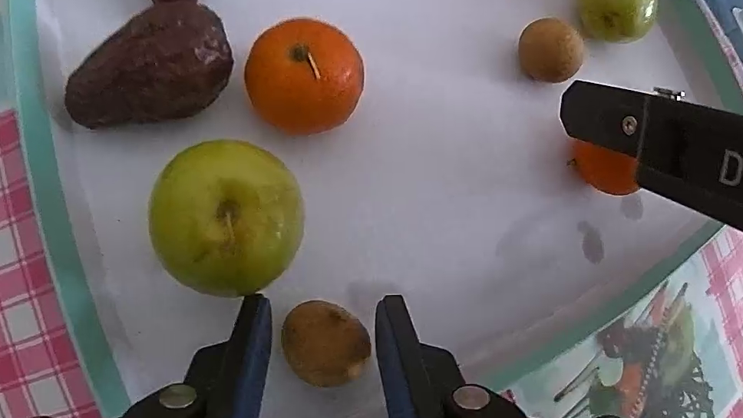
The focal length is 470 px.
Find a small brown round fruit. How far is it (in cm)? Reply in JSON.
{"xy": [325, 344], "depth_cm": 12.2}
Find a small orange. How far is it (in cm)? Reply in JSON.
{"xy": [303, 70], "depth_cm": 13.0}
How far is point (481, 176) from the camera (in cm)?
16.0
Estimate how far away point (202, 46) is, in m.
0.130
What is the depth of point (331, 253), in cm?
14.7
